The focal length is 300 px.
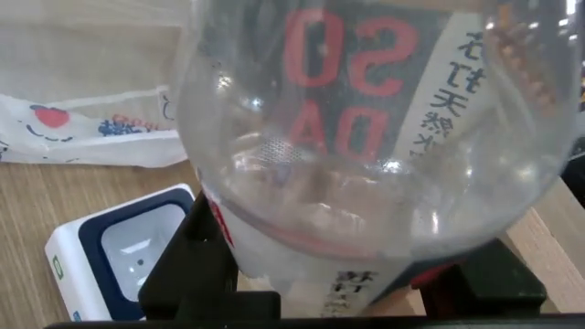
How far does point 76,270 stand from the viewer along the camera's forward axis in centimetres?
21.2

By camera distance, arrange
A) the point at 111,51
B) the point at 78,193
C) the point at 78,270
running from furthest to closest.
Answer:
the point at 111,51
the point at 78,193
the point at 78,270

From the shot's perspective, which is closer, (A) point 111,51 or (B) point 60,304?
(B) point 60,304

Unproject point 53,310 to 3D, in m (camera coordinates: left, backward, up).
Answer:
(0.190, -0.234, -0.117)

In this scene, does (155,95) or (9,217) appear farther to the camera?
(155,95)

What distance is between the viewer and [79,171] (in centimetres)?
29.0

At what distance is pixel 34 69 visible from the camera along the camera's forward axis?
0.314 meters

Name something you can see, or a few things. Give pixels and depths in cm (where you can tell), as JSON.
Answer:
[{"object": "bottle", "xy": [366, 137]}, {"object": "bag", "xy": [82, 128], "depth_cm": 30.4}, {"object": "scanner", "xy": [128, 251], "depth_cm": 23.2}]

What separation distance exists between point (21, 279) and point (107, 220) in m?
0.082

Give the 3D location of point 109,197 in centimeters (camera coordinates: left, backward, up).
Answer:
(18.2, -29.4, -3.4)

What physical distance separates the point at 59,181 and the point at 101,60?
0.539 feet

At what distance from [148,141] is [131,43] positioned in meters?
0.223

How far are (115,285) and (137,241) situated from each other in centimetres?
3.5

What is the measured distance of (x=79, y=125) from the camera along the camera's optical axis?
0.305m

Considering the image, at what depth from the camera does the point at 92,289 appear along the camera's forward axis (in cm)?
21.1

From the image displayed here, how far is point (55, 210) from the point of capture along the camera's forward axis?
0.868 ft

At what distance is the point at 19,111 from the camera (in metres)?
0.275

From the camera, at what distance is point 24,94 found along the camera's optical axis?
29.8 cm
